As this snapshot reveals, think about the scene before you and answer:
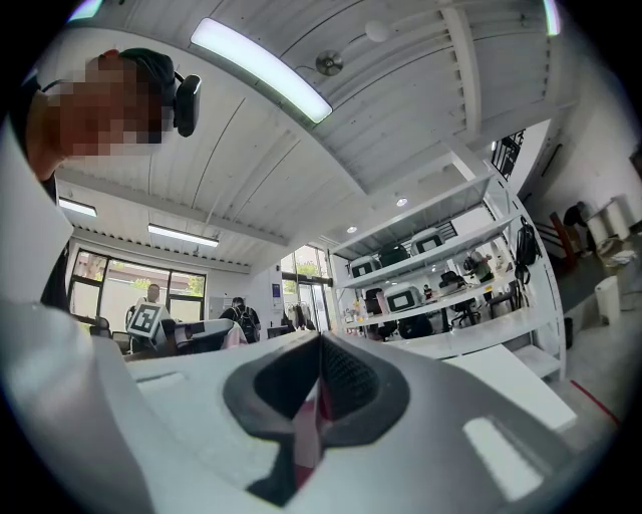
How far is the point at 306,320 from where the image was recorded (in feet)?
16.174

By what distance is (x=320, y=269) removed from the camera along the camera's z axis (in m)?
7.042

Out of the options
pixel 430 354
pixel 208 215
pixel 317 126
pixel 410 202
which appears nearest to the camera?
pixel 430 354

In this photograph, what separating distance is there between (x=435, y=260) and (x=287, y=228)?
260.2 centimetres

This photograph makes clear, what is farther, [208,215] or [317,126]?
[208,215]

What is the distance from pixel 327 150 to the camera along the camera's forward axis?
1501mm

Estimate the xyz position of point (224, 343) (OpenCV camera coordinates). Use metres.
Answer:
(-0.167, 0.151, 0.216)

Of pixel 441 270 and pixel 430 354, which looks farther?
pixel 441 270

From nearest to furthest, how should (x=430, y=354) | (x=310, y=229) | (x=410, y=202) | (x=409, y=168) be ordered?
(x=430, y=354)
(x=409, y=168)
(x=310, y=229)
(x=410, y=202)

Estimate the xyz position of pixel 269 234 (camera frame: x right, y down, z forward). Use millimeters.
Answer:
(-1070, -473, 3069)

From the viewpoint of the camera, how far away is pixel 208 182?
1.685 m

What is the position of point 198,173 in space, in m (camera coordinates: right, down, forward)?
(-1.604, -1.101, 1.516)

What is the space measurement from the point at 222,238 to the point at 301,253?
12.402ft

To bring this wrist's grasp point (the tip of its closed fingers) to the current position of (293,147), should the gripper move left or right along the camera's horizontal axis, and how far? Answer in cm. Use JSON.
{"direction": "left", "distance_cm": 31.1}

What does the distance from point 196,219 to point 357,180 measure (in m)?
2.648

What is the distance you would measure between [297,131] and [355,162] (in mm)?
961

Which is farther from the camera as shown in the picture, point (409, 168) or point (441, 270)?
point (441, 270)

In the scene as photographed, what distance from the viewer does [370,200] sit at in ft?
7.353

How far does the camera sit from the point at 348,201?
8.121 ft

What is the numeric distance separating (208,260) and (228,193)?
97.67 inches

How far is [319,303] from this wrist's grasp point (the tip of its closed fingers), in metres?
6.628

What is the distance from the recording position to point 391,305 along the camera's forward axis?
1.308 metres

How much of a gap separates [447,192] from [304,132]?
147.9 cm

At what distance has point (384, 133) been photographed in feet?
4.866

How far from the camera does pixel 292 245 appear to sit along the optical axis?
3.312 m

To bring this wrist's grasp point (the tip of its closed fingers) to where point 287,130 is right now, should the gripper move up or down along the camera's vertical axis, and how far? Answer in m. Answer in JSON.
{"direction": "up", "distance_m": 1.437}

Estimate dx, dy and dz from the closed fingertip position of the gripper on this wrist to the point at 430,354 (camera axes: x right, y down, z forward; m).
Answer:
(0.877, 0.719, 0.805)
